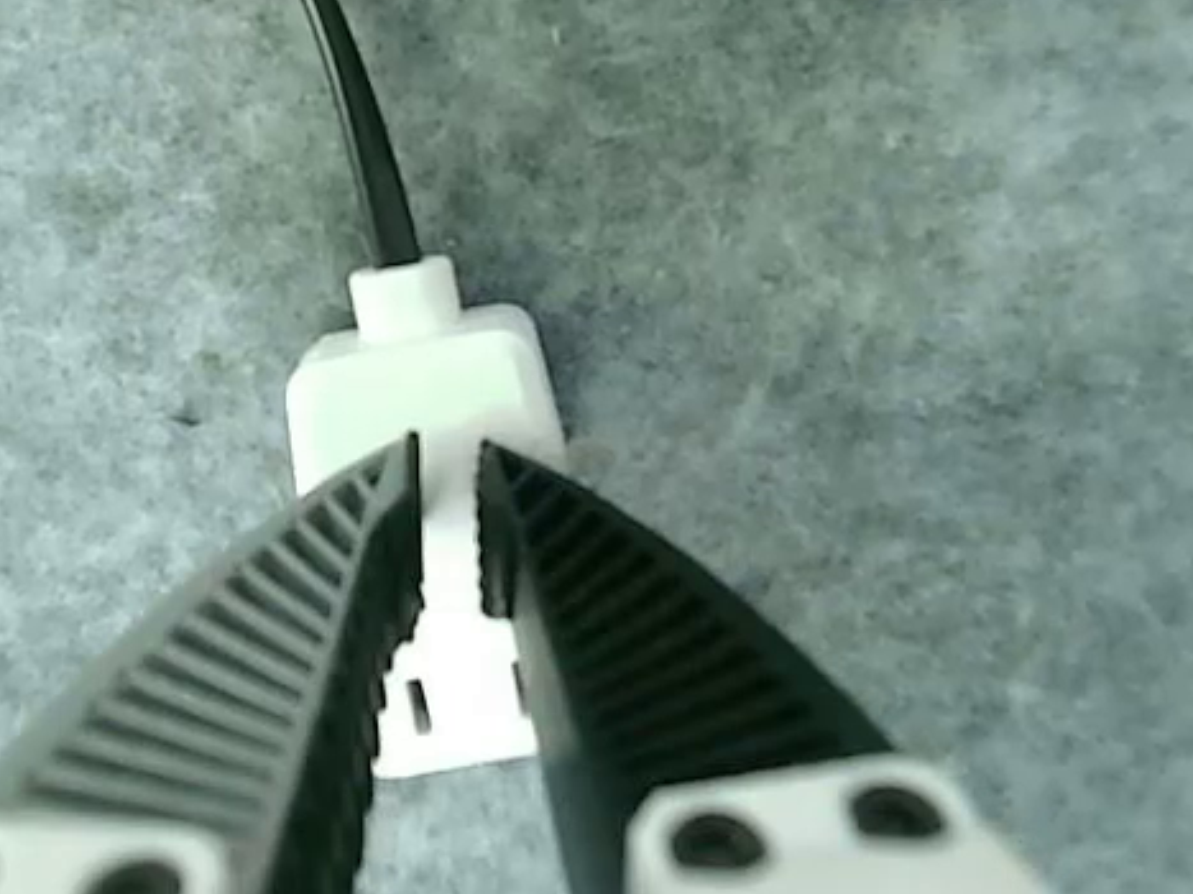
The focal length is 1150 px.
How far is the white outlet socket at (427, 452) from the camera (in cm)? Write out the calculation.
Physical size ≈ 5.5 cm
Edge pixels: (393, 266), (485, 763)
Size in pixels = √((485 − 393)² + (763 − 266)²) = 505 px
Depth = focal length × physical size / size in pixels = 1150 × 5.5 / 505 = 12.5 cm
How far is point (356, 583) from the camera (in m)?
0.095
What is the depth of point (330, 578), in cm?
9.6
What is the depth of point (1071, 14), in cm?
11.7
